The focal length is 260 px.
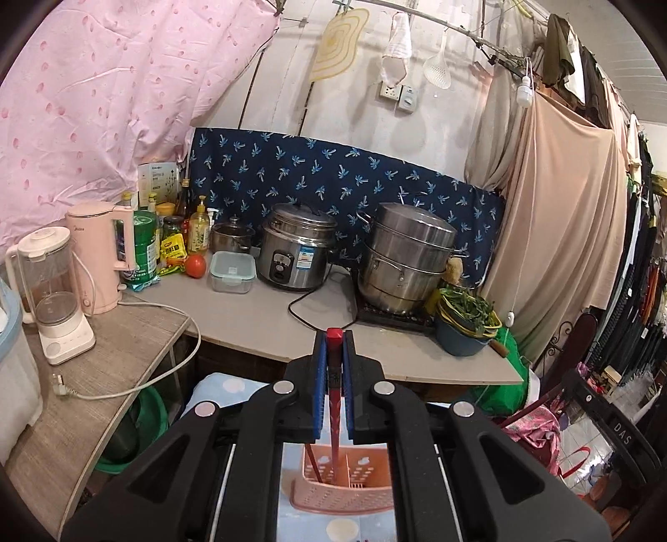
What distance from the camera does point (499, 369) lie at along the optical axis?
2.285 feet

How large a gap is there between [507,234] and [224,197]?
1.260 meters

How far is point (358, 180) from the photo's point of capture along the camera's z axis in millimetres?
979

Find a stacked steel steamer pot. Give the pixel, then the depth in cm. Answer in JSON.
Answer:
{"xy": [407, 259], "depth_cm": 72.0}

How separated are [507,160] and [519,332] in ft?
2.940

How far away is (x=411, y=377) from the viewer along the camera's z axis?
0.601m

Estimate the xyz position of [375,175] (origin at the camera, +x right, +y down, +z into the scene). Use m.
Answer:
(0.164, -0.379, 0.971)

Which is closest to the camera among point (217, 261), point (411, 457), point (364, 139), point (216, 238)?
point (411, 457)

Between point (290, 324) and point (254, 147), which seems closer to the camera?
point (290, 324)

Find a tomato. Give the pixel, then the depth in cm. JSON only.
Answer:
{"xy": [195, 265], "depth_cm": 73.5}

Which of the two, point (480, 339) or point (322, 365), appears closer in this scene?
point (322, 365)

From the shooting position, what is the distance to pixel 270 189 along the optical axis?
3.290 ft

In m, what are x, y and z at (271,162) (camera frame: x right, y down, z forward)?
(-0.255, -0.436, 0.952)

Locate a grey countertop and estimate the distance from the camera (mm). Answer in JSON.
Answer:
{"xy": [267, 317], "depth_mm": 685}

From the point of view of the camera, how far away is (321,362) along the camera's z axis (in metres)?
0.095

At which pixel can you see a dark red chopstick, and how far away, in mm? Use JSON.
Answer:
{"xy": [314, 463], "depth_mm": 262}

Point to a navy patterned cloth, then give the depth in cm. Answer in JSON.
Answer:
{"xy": [334, 175], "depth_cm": 97.1}

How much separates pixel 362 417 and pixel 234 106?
4.140ft

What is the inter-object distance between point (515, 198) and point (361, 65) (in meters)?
0.904

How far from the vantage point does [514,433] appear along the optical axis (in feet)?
2.291

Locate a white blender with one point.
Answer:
(50, 288)

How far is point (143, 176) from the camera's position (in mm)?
704

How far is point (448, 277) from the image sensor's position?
2.876ft
